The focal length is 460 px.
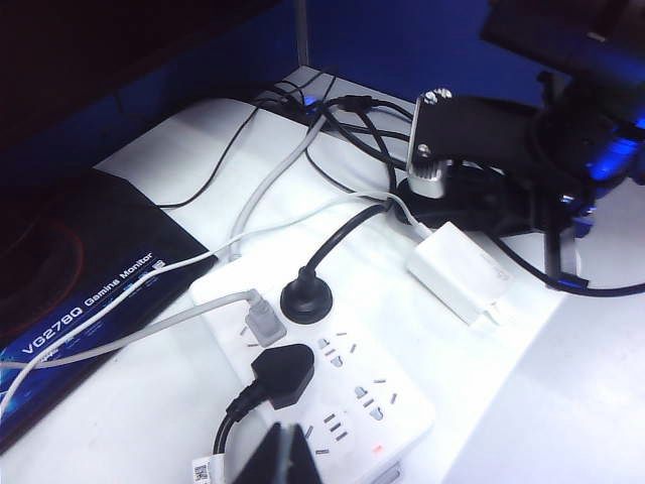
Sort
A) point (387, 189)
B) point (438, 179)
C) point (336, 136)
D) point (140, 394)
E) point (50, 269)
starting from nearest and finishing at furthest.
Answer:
1. point (438, 179)
2. point (140, 394)
3. point (50, 269)
4. point (387, 189)
5. point (336, 136)

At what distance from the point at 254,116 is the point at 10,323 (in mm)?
327

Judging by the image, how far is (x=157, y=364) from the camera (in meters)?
0.344

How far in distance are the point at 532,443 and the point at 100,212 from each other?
0.418 meters

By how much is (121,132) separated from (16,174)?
0.118m

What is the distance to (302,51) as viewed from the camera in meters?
0.735

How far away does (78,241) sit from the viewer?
1.332ft

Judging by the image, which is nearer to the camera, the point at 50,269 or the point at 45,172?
the point at 50,269

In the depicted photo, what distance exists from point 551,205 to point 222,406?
25.3 cm

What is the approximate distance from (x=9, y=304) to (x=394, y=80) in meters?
0.547

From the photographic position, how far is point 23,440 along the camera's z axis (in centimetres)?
31.1

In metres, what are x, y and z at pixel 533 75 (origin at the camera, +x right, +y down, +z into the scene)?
(0.241, -0.200, 0.548)

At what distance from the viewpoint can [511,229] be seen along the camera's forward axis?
31.3 cm

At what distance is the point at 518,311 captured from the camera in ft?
1.173

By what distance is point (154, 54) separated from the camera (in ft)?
1.180

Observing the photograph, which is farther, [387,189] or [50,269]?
[387,189]

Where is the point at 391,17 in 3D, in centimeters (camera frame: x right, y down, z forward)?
(8.1, -30.1, 61.3)

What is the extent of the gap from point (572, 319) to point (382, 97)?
1.366 ft

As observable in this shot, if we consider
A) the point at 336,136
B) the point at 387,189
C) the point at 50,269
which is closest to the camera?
the point at 50,269

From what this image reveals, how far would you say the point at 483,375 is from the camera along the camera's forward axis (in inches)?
12.79

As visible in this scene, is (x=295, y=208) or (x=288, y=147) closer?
(x=295, y=208)

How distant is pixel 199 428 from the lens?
0.312m

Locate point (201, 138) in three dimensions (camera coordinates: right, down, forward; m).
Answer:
(-0.149, -0.119, 0.524)
